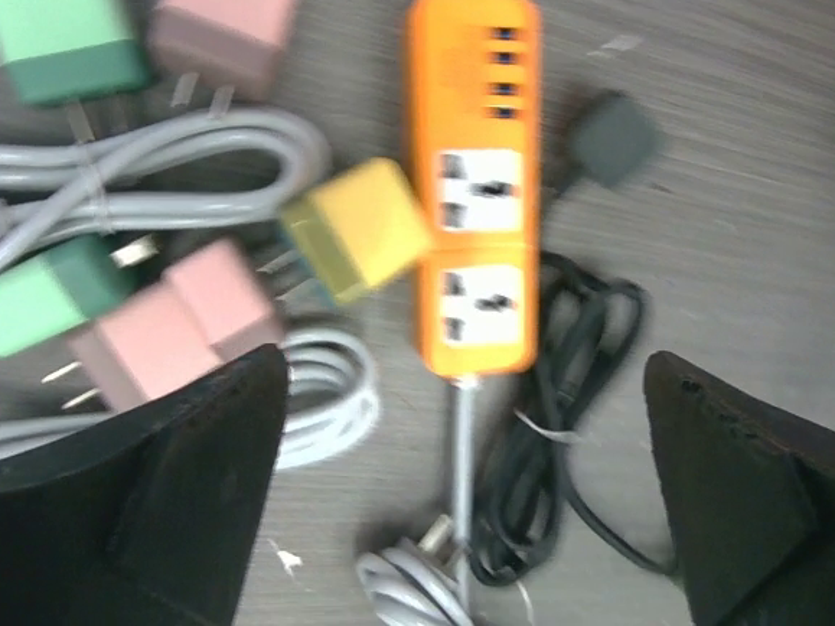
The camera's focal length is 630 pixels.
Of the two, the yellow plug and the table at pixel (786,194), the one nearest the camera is the yellow plug.
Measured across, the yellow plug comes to 4.7cm.
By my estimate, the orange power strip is 25.6cm from the camera.
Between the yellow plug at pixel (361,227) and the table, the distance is 24.4cm.
